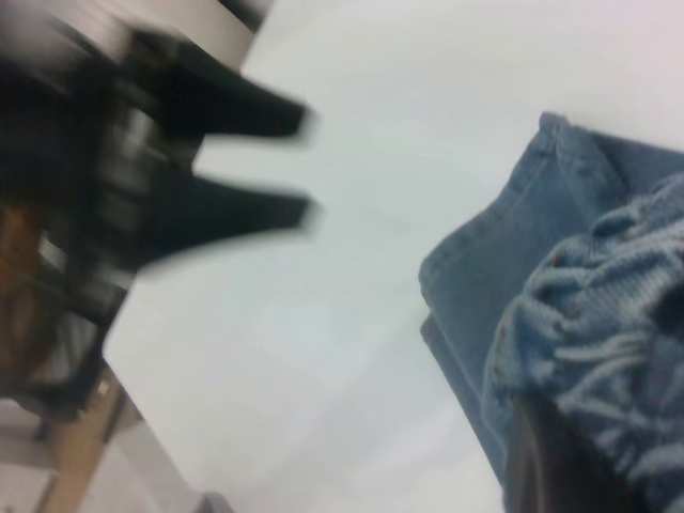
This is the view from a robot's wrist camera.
Give the depth of the point at 402,37 relative to the camera. Use centimetres. Leave out the unit.

65.0

From the camera's point of view, is the point at 482,324 more than 20 centimeters away? Reply YES or NO.

YES

Depth check: which is nearer the camera, the point at 265,75 or the point at 559,165?

point at 559,165

What's the depth of the point at 464,471 in this frame in centimetres? Leave out the unit.

41.1

how far away is the point at 265,75 from the point at 540,168
Use centimetres. Leave out the unit.

53.2

